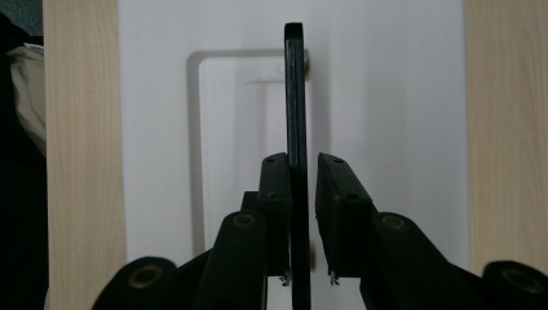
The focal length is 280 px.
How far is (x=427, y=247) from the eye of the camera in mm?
61

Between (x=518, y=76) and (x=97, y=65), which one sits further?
(x=518, y=76)

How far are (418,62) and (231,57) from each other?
0.193m

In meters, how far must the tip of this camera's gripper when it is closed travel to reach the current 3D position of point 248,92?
0.184

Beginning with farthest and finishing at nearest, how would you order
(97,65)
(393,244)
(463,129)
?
(463,129) > (97,65) > (393,244)

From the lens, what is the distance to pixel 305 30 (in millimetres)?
282

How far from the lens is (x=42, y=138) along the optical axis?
335 millimetres

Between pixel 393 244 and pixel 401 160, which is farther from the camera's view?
pixel 401 160

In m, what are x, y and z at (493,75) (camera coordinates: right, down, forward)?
(0.235, -0.085, 0.298)

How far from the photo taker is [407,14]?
0.953 feet

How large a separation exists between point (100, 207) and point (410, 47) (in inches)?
13.91

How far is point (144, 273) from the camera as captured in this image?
0.056 meters

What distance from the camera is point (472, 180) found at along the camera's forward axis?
30.0 centimetres

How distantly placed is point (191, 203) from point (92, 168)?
102mm

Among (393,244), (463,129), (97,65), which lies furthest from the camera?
(463,129)

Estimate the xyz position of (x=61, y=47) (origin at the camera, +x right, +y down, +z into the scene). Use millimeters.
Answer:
(-205, -104, 270)

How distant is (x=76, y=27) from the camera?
0.887ft

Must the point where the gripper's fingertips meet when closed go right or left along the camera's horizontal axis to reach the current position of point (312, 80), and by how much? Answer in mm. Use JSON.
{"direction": "right", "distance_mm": 30}

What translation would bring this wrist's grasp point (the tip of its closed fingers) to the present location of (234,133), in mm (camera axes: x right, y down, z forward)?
(-48, -27, 168)

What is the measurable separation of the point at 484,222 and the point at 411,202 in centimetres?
8.6

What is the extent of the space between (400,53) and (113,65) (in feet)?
0.948

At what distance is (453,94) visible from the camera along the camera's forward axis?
0.968ft

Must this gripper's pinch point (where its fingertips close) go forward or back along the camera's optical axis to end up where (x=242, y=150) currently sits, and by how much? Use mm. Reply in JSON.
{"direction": "forward", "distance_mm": 168}

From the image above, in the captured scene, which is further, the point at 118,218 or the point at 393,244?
the point at 118,218

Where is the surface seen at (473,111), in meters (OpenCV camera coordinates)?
(0.214, -0.046, 0.298)

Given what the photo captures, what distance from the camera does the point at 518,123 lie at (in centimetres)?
30.1

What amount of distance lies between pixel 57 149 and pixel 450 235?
41.1cm
